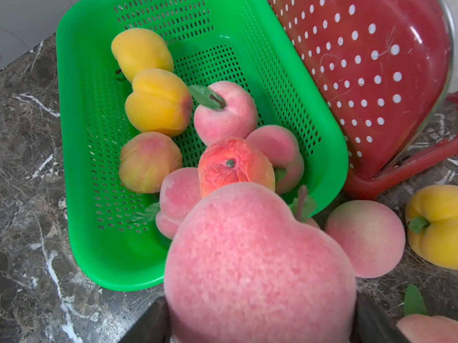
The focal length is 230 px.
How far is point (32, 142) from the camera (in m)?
0.358
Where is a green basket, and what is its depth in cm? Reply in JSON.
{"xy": [205, 7], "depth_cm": 37.0}
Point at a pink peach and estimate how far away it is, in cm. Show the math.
Pixel: (232, 121)
Endpoints: (194, 118), (255, 105)
Apparent size = sqrt((255 - 194)**2 + (118 - 105)**2) = 62 px
Actual size ~ 7.3 cm
Distance from the camera = focal length * actual size / apparent size = 230 * 7.3 / 62 = 27.1 cm
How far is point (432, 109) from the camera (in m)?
0.172
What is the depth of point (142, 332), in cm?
7.2
